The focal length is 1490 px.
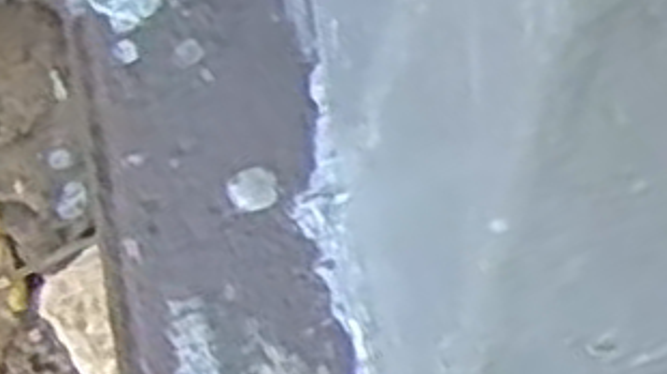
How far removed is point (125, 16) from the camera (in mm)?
325

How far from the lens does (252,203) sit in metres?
0.318

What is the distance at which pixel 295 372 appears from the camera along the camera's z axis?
312 millimetres

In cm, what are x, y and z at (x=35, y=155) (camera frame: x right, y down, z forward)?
(-9.6, -1.0, 47.4)

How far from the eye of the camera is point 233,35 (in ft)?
1.069

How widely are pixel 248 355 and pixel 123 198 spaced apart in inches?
1.70

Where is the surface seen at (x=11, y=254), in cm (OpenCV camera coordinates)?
(-10.5, 2.2, 48.3)

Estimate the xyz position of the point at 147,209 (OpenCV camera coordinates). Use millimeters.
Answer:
(-40, 5, 318)

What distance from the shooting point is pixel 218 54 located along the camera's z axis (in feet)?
1.066

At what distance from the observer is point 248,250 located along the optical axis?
0.317 meters

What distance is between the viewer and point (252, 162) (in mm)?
321

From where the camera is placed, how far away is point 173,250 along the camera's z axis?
31.6 centimetres

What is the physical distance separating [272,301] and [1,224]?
0.191m

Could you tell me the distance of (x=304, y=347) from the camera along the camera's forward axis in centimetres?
31.3
